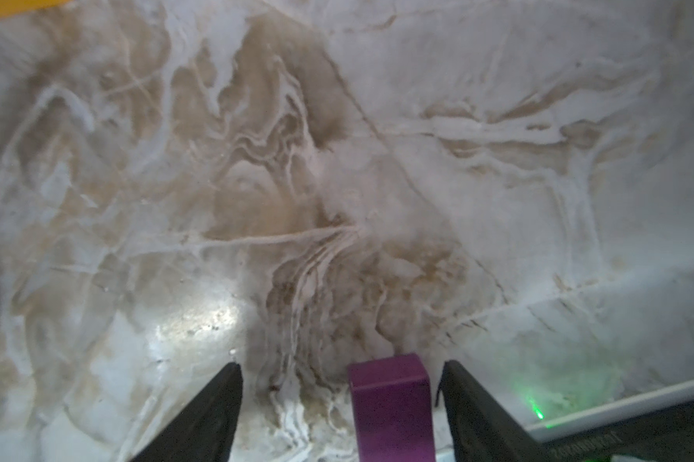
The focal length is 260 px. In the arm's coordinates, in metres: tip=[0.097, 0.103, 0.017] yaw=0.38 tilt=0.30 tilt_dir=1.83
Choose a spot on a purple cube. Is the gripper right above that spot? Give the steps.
Purple cube: pixel (391, 394)
Going straight down, the gripper lands at: (344, 363)
Error right in the picture ≈ 0.017 m
Error up in the picture ≈ -0.004 m
Picture right, in the arm's axes = (cos(yaw), sin(yaw)) = (cos(0.38), sin(0.38)) = (0.929, 0.371)
Picture up, in the arm's axes = (-sin(yaw), cos(yaw)) = (-0.371, 0.929)
Move = error right * picture right + error up * picture up = 0.017 * (0.929, 0.371) + (-0.004) * (-0.371, 0.929) = (0.017, 0.003) m
New position = tip + move = (0.097, 0.103) + (0.017, 0.003) = (0.114, 0.106) m
Length of the move = sqrt(0.017^2 + 0.003^2) = 0.017 m
Lined up (within 0.02 m)? 0.017 < 0.02, so yes
